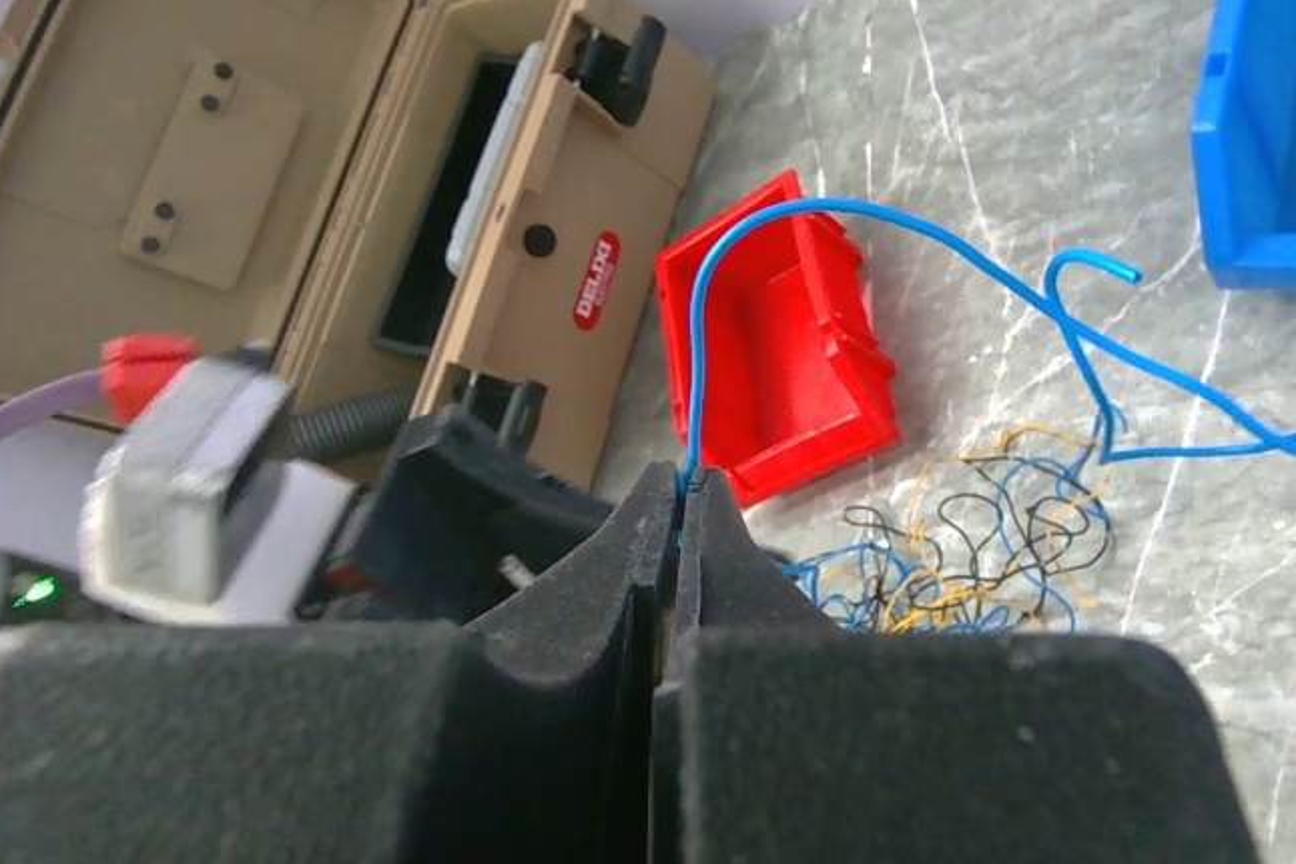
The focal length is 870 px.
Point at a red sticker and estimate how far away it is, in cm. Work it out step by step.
Location: (604, 257)
Endpoints: (582, 329), (612, 234)
Apparent size = sqrt((612 - 582)^2 + (329 - 234)^2) = 100 px
Actual size ≈ 7.7 cm
Distance from the camera = focal length * actual size / apparent size = 870 * 7.7 / 100 = 67.0 cm
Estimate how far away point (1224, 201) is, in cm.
37.1
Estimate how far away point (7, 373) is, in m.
0.609
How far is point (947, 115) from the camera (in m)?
0.587
